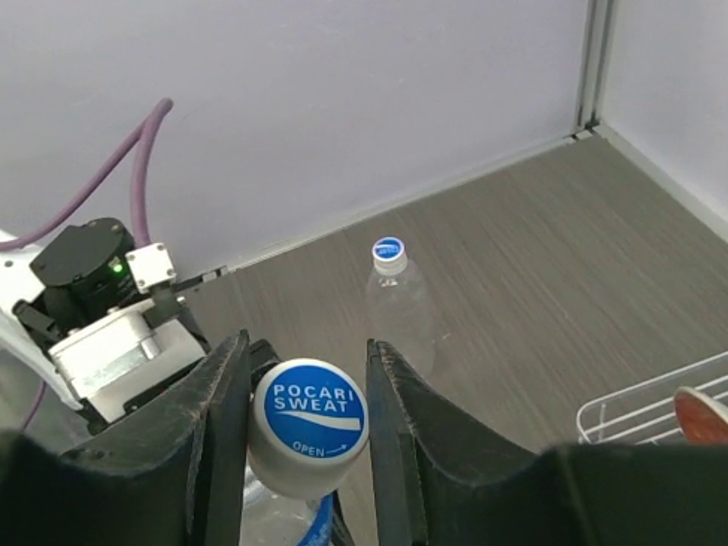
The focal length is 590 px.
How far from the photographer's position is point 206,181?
831mm

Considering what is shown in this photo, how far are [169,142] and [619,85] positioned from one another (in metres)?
0.659

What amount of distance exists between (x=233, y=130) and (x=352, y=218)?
229 mm

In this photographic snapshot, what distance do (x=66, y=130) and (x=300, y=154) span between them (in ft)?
1.040

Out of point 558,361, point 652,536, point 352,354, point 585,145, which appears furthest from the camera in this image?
point 585,145

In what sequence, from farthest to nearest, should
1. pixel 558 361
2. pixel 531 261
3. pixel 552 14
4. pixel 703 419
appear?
pixel 552 14
pixel 531 261
pixel 558 361
pixel 703 419

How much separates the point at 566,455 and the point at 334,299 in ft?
2.503

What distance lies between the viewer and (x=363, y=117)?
2.780 ft

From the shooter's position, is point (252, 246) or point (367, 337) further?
point (252, 246)

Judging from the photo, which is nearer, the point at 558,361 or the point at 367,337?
the point at 558,361

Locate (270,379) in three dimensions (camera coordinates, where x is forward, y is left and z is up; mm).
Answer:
(134, 22, -25)

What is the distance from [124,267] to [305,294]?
1.614ft

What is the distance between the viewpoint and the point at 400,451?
0.076m

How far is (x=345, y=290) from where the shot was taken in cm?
80.4

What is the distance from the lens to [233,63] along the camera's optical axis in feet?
2.395

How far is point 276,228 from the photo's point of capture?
935 mm

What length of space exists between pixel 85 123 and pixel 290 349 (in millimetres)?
388

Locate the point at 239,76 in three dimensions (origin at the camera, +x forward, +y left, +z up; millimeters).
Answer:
(744, 161, 253)

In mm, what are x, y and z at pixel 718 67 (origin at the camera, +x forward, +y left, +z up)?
(713, -415, 241)

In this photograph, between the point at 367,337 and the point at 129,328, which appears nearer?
the point at 129,328

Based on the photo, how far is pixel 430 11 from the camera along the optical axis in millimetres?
772

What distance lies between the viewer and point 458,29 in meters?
0.804

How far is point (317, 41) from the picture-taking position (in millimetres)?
747
